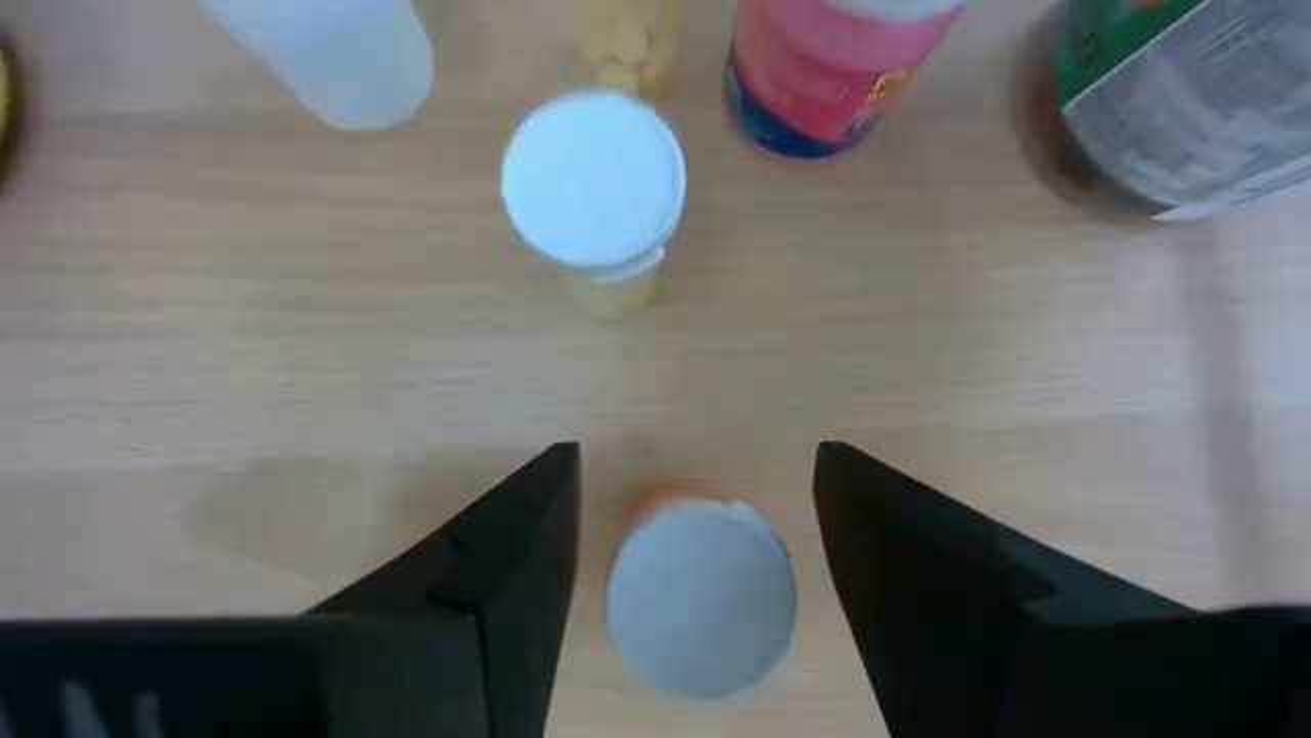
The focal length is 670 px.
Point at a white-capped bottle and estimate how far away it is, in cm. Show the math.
Position in the image: (597, 181)
Opposite edges: (533, 111), (662, 260)
Apparent size = sqrt((662 - 533)^2 + (260 - 111)^2) = 197 px
Real size ≈ 2.8 cm
Depth = focal length * real size / apparent size = 670 * 2.8 / 197 = 9.5 cm
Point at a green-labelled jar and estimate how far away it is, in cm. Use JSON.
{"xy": [1178, 103], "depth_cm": 12.0}
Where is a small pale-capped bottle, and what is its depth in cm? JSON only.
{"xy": [701, 601], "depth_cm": 8.9}
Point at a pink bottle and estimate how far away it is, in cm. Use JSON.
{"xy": [830, 72], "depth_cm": 11.7}
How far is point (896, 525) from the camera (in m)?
0.081
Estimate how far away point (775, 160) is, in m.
0.159
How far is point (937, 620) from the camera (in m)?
0.073
